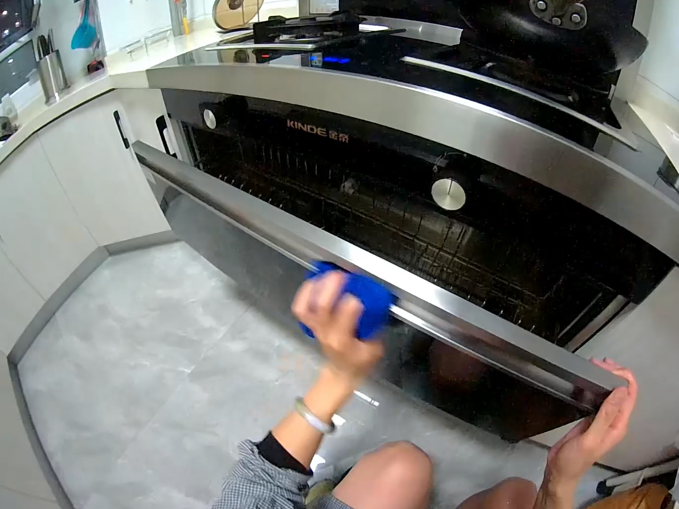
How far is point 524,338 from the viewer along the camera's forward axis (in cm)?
22.7

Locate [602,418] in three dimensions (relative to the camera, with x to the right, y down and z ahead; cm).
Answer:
(23.5, 15.2, 16.9)

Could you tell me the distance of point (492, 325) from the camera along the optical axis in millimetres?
238

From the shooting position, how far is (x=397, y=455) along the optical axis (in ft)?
1.324

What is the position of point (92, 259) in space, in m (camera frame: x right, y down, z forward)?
(-1.230, 0.022, 1.143)

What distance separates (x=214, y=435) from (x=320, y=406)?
0.646 meters

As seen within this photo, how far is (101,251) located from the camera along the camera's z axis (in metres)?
1.142

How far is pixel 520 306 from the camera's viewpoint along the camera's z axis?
502 millimetres

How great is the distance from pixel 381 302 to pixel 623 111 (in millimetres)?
642

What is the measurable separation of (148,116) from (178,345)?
725mm

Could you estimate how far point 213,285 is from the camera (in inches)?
41.42

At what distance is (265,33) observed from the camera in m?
0.462

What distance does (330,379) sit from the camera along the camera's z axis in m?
0.348

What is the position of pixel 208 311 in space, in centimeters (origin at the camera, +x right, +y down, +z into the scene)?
(-45.9, 19.8, 98.3)

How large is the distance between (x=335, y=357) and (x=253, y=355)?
0.698 metres

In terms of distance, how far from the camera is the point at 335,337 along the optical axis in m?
0.307
